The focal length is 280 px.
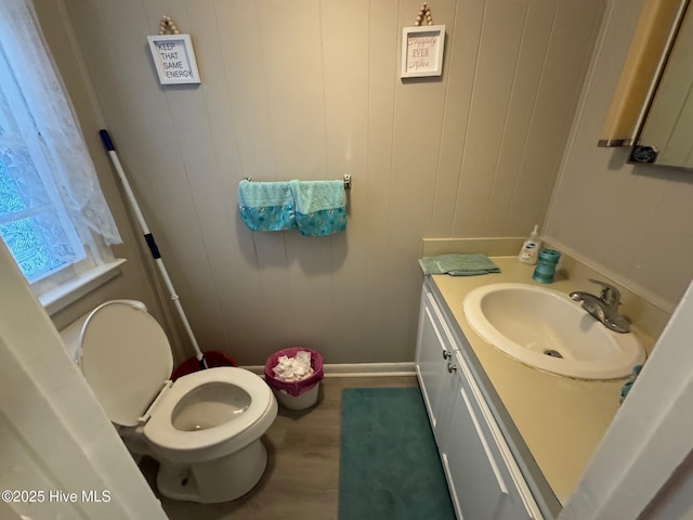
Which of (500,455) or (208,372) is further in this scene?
(208,372)

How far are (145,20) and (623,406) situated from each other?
169 centimetres

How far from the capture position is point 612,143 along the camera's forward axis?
949 mm

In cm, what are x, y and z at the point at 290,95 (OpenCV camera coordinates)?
(-23, -69, 117)

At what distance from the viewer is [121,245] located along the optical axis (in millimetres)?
1315

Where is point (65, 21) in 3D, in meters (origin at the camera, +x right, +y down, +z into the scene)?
(-1.06, -0.90, 1.05)

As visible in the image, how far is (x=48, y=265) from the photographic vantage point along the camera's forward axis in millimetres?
1048

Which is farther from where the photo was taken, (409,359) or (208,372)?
(409,359)

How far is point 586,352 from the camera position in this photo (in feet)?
3.11

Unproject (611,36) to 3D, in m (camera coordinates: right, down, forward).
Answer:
(0.97, -0.82, 1.02)

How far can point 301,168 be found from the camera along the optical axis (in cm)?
129

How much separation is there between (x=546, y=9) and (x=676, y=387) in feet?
4.53

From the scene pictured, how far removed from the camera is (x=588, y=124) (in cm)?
112

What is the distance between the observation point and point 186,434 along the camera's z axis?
102 cm

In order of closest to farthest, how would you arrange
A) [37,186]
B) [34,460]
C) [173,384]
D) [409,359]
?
[34,460], [37,186], [173,384], [409,359]

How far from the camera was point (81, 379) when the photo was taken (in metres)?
0.34

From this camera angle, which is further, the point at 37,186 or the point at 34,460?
the point at 37,186

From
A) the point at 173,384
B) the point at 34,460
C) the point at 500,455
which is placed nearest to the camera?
the point at 34,460

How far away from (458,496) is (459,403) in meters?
0.37

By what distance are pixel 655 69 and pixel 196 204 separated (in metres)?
1.76

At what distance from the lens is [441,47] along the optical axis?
1077 millimetres

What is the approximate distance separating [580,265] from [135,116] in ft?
6.43

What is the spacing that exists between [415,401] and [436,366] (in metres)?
0.49
